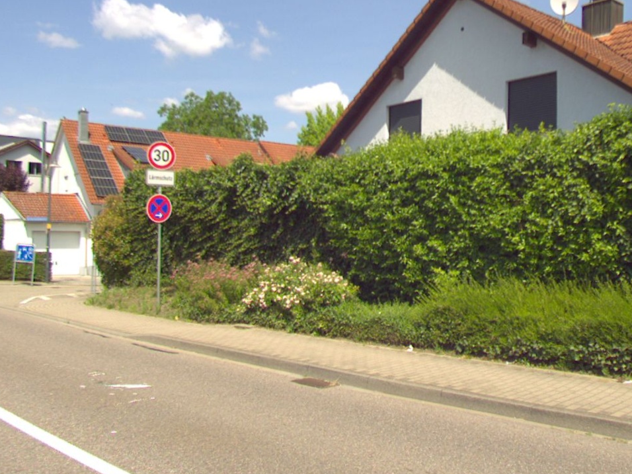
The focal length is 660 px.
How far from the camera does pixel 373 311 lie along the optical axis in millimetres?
10451

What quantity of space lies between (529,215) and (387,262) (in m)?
2.60

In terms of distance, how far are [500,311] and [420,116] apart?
10.5m

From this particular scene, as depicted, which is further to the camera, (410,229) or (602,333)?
(410,229)

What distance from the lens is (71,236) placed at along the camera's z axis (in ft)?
114

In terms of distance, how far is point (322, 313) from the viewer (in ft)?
33.6

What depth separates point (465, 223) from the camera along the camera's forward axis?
9.51 m

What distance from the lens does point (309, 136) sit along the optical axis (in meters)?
68.3

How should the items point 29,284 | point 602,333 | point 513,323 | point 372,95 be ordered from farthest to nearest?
point 29,284, point 372,95, point 513,323, point 602,333

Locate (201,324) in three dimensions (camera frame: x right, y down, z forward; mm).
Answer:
(-2159, 1620, 12943)

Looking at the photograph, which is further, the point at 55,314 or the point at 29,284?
the point at 29,284

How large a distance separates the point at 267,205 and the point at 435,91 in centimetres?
674

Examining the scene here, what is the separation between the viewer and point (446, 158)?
968cm

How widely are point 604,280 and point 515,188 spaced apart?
5.77ft

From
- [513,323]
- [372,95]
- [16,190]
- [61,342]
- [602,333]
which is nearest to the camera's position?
[602,333]

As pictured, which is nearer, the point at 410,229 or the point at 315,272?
the point at 410,229

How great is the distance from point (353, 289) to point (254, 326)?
1949 mm

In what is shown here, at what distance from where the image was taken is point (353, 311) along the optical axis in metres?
10.2

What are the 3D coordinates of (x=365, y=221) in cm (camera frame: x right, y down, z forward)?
(84, -26, 1088)

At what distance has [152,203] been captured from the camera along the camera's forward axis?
1739 centimetres

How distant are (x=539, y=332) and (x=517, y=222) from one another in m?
1.87

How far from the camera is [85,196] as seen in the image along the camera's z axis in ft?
116

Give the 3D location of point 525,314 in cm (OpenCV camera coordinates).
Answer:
(256, 91, 782)
